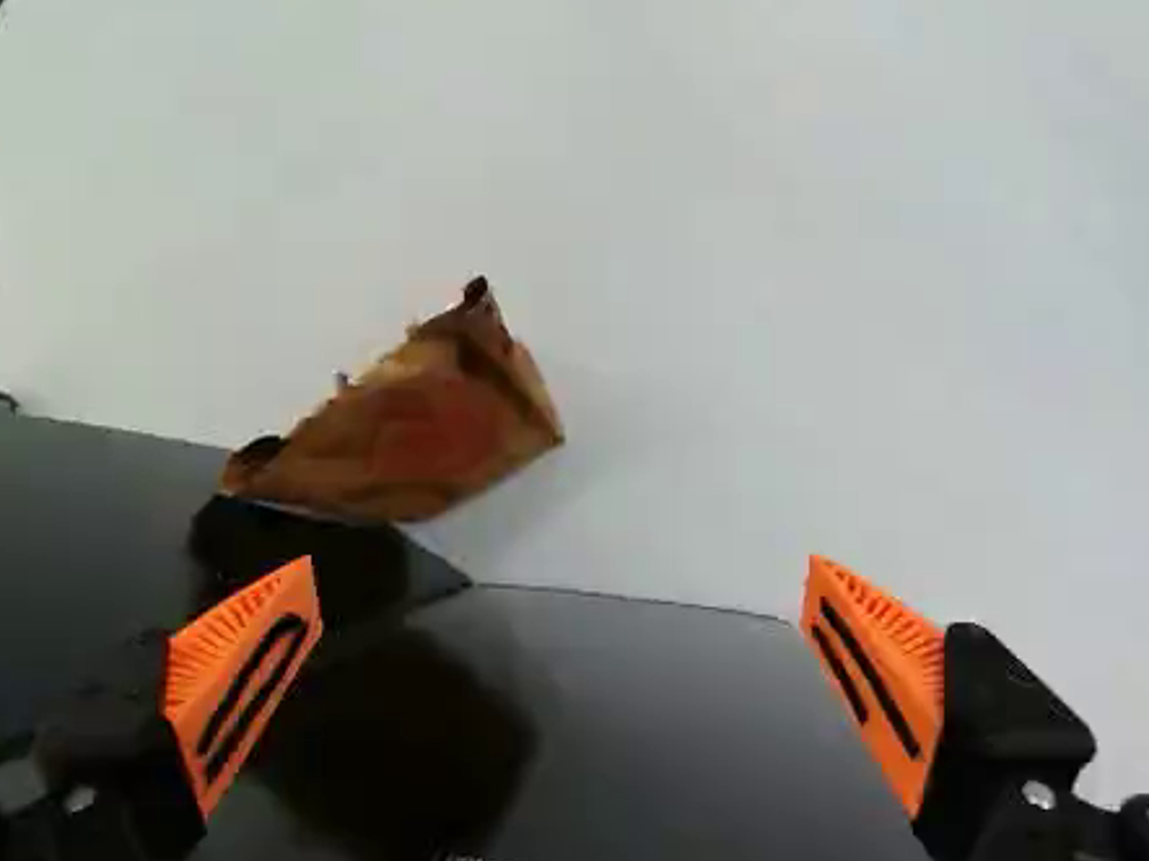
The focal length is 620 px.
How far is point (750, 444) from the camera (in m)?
0.945
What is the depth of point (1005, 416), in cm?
89.1
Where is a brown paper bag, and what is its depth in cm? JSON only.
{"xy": [452, 411], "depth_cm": 83.9}
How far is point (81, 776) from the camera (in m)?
0.102
